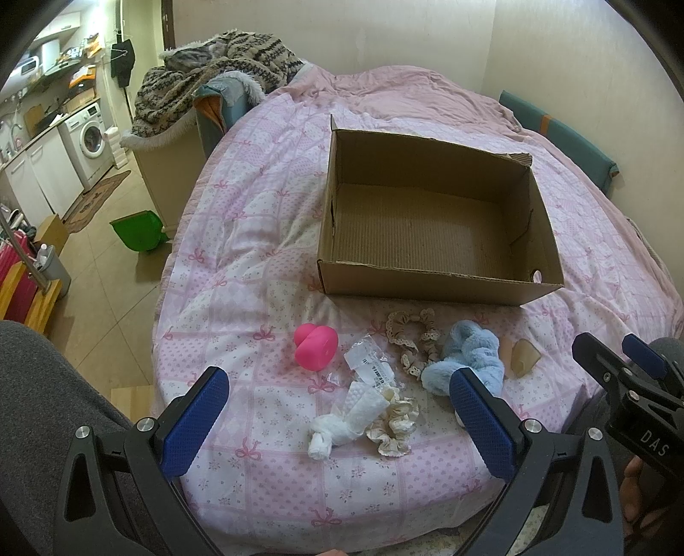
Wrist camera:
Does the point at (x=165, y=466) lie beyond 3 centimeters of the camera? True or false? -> True
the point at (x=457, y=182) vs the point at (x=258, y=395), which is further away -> The point at (x=457, y=182)
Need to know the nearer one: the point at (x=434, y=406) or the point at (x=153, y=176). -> The point at (x=434, y=406)
